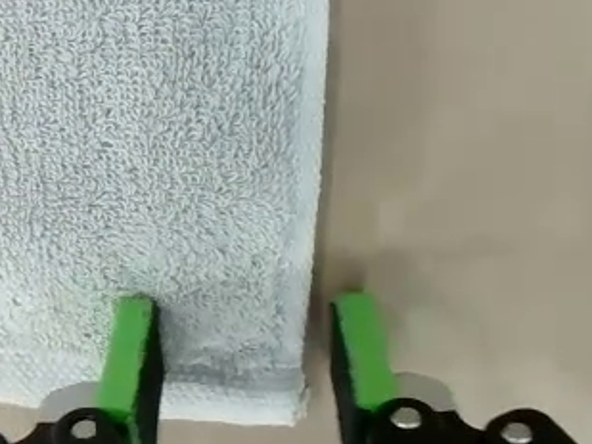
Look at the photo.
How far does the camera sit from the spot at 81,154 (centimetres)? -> 13.8
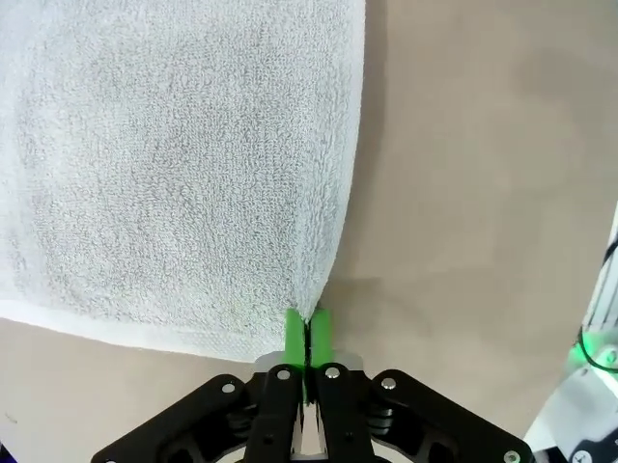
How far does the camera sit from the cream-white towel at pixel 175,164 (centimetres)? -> 14.2
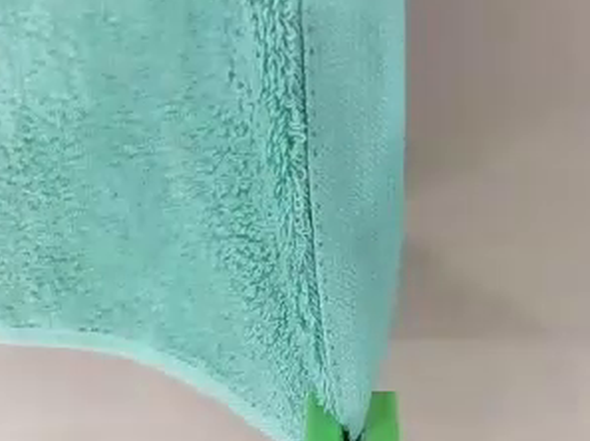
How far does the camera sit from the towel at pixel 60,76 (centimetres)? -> 22.4
